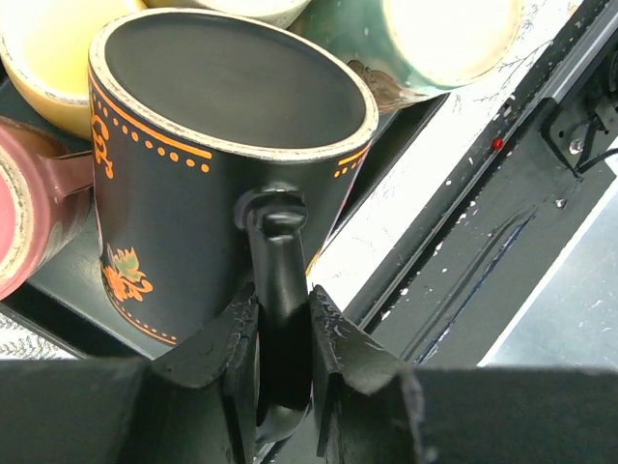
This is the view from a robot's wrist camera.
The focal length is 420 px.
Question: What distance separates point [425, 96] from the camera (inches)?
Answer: 8.2

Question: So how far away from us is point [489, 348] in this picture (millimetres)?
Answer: 407

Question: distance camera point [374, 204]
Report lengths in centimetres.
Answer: 34.3

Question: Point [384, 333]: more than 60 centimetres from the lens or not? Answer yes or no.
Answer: no

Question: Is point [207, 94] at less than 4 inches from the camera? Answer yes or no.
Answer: no

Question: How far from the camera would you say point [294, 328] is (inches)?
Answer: 4.5

